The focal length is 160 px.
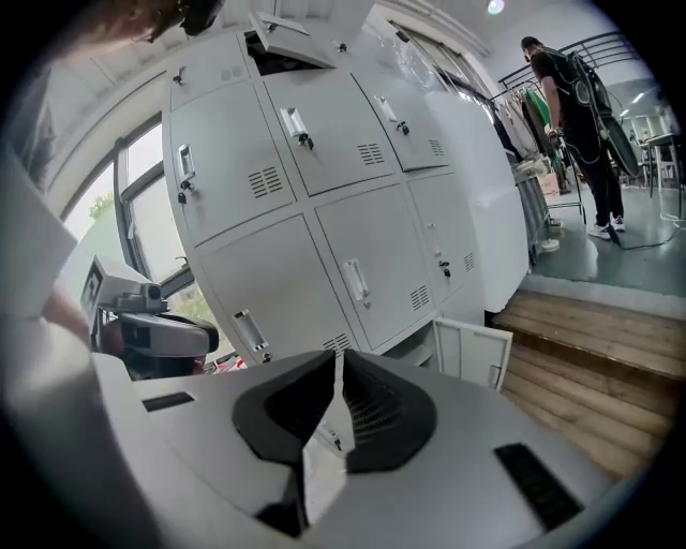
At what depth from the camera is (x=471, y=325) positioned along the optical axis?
40.5 centimetres

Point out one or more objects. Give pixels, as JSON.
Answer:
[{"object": "top-row door", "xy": [295, 43]}]

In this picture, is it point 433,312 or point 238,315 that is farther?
point 433,312

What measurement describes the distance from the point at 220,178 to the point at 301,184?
19.7cm

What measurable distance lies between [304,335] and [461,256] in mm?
607

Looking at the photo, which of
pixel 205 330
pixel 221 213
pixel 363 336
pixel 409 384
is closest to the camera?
pixel 409 384

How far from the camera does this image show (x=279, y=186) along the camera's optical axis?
1.106ft

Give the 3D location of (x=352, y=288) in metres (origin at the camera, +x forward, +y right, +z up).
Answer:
(0.416, 0.022, -0.049)

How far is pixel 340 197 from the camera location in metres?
0.383

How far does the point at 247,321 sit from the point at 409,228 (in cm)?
50.7

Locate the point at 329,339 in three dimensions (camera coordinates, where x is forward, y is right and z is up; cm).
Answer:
(41.0, -3.7, -18.5)

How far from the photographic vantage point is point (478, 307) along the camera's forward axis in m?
0.608

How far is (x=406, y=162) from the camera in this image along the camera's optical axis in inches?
16.55

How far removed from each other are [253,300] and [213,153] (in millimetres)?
376

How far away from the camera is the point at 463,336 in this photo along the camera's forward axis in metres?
0.427

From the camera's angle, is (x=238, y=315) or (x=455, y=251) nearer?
(x=238, y=315)

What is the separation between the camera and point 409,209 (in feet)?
1.467

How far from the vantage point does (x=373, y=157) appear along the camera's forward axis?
1.305 ft
